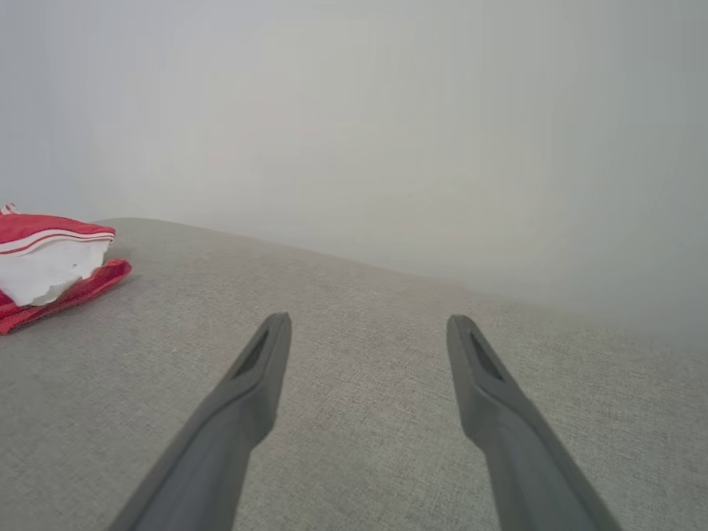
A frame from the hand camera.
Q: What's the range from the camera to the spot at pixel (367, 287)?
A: 33.3 cm
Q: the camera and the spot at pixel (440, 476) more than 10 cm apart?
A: Yep
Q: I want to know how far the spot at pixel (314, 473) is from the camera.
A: 18.5 cm
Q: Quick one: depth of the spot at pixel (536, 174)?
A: 38.3 cm
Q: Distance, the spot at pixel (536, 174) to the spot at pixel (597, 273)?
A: 12.0 cm
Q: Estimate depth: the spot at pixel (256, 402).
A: 8.2 cm
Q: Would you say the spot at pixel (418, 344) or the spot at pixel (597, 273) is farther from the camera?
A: The spot at pixel (597, 273)
